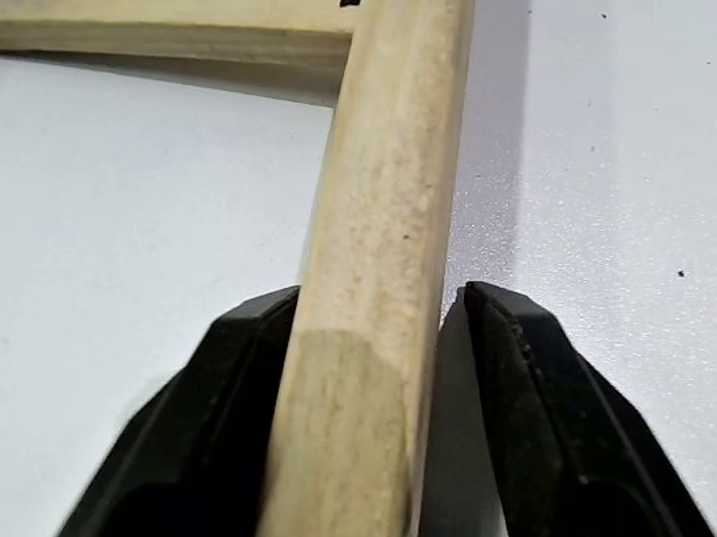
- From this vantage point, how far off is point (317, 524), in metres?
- Estimated at 0.060 metres.
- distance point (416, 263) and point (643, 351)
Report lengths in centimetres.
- Close to 6.3 centimetres.
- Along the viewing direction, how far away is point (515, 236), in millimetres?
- Its depth is about 106 millimetres.
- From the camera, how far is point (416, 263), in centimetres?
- The depth is 7.2 centimetres.
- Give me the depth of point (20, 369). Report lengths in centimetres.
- It's roughly 11.5 centimetres from the lens.
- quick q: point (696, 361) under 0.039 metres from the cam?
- no
